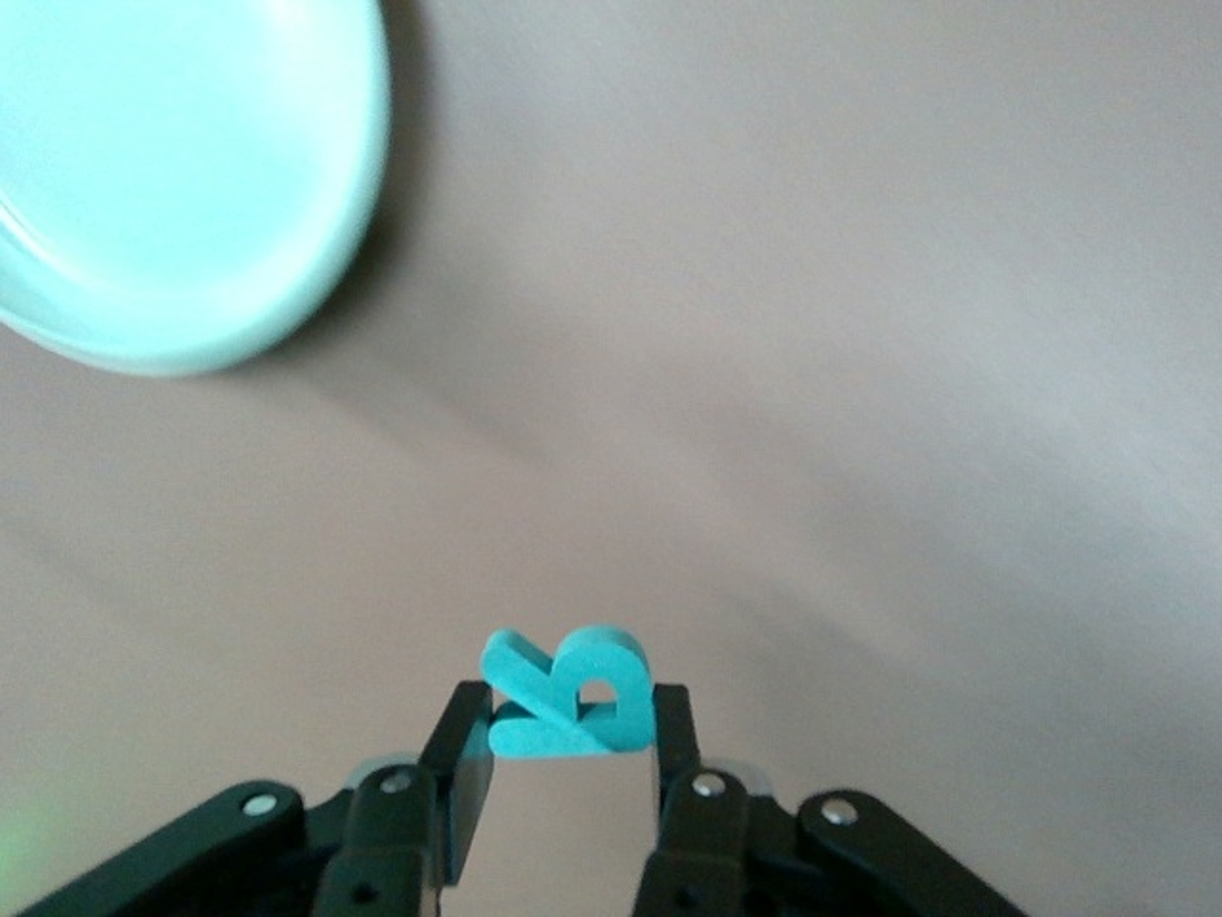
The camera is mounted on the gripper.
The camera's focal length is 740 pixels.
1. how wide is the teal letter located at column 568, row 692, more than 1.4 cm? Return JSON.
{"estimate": true}
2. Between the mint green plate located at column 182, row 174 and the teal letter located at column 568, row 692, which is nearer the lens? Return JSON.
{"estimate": "teal letter"}
